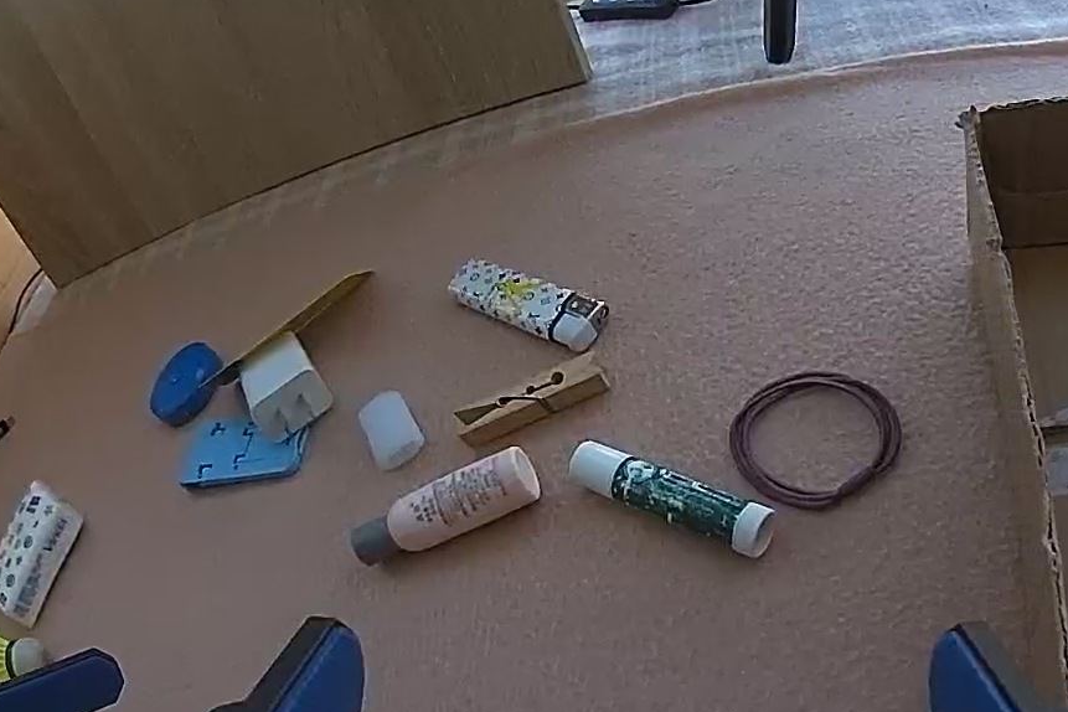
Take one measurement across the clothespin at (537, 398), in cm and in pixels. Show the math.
Real size ~ 5.9 cm
Edges: (458, 433), (602, 370)
Size in pixels = sqrt((602 - 458)**2 + (433 - 370)**2) = 157 px
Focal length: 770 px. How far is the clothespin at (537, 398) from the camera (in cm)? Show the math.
Depth = focal length * real size / size in pixels = 770 * 5.9 / 157 = 28.9 cm
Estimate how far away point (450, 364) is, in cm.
31.5
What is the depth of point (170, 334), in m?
0.421
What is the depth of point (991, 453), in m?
0.219
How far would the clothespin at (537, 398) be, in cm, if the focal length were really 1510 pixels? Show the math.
Depth = focal length * real size / size in pixels = 1510 * 5.9 / 157 = 56.7 cm
